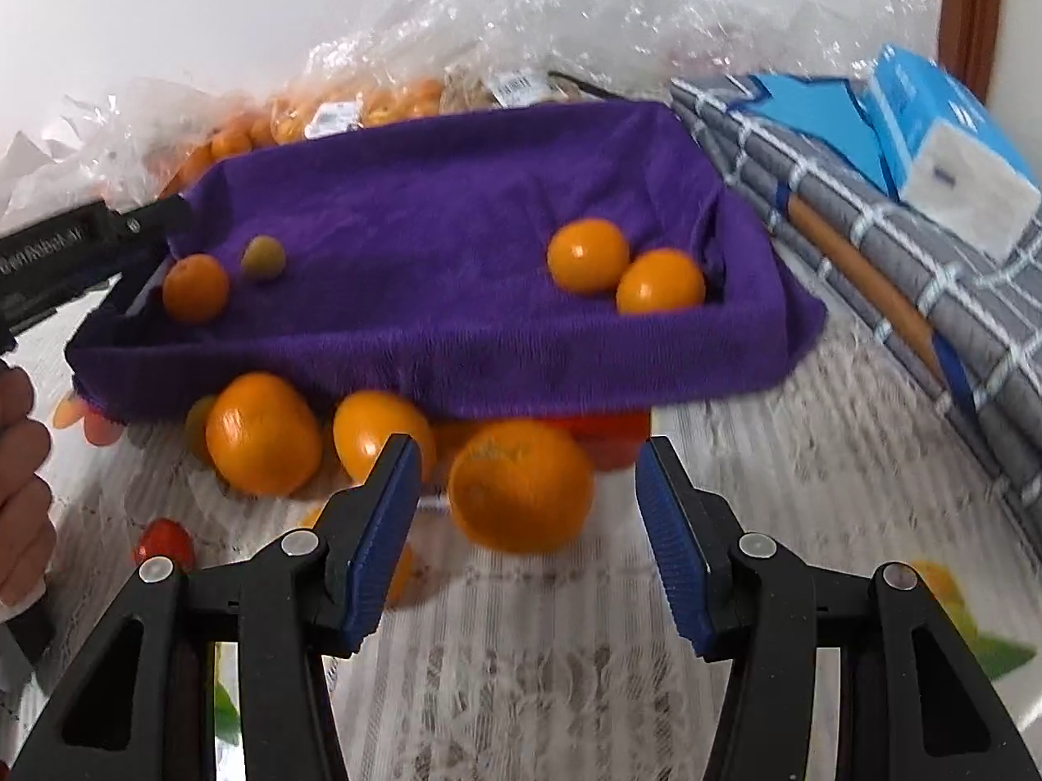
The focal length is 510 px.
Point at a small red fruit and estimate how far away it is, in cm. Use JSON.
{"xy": [163, 540], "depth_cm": 12.9}
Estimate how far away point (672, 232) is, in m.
0.228
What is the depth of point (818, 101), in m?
0.281
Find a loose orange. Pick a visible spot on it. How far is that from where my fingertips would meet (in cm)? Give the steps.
Where the fingertips would meet: at (532, 457), depth: about 12.9 cm
Loose orange: at (519, 485), depth: about 13.0 cm
Forward = object depth - fingertip depth = 13.0 - 12.9 = 0.1 cm
Right of the fingertips: about -0.4 cm
Down from the fingertips: about 0.8 cm
Total distance = sqrt(forward^2 + right^2 + down^2) = sqrt(0.1^2 + (-0.4)^2 + 0.8^2) = 0.9 cm
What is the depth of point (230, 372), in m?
0.169
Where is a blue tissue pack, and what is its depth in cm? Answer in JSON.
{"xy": [944, 145], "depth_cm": 17.9}
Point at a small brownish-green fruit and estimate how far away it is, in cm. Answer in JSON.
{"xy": [263, 256], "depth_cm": 24.2}
